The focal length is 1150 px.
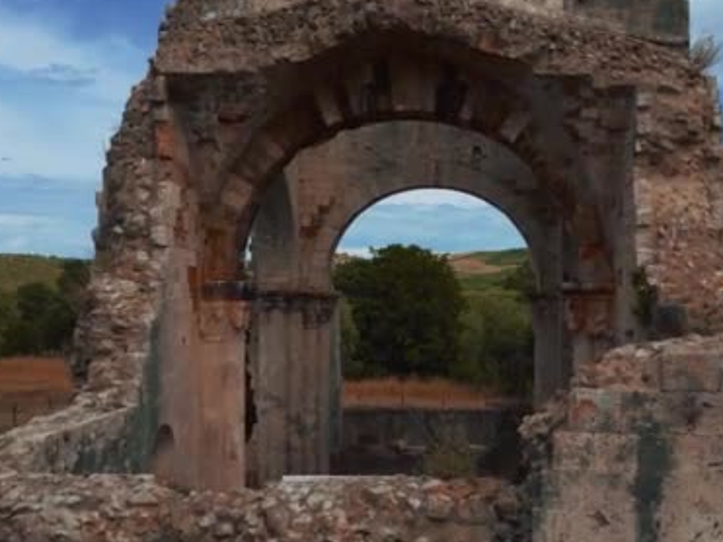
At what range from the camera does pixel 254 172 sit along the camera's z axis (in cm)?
959

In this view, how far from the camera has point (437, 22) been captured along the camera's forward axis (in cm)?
844

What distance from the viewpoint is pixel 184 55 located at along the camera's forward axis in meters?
8.73

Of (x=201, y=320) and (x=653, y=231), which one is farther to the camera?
(x=201, y=320)

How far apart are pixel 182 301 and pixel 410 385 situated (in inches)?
824

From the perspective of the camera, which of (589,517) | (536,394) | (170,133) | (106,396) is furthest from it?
(536,394)

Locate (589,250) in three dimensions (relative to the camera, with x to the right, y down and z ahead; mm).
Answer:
(1898, -171, 9484)

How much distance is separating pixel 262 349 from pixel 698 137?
870 centimetres

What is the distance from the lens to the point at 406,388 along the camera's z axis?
28.9 metres

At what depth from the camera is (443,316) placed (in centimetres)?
3100

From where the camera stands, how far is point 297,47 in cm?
854

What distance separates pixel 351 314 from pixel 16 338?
46.8ft

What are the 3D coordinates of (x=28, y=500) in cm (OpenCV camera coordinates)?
(-146, 100, 513)

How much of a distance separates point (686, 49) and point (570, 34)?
3.22 meters

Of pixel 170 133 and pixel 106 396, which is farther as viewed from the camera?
pixel 170 133

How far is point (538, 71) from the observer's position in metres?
8.42

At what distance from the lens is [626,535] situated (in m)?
4.99

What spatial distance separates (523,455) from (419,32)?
13.3 ft

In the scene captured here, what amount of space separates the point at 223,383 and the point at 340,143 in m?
6.04

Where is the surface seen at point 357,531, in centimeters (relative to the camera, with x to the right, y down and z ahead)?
(-2, 113, 501)

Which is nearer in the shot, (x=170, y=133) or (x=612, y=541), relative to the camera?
(x=612, y=541)

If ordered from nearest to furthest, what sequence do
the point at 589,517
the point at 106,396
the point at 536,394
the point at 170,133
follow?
the point at 589,517, the point at 106,396, the point at 170,133, the point at 536,394

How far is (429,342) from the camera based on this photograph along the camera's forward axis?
31.0m
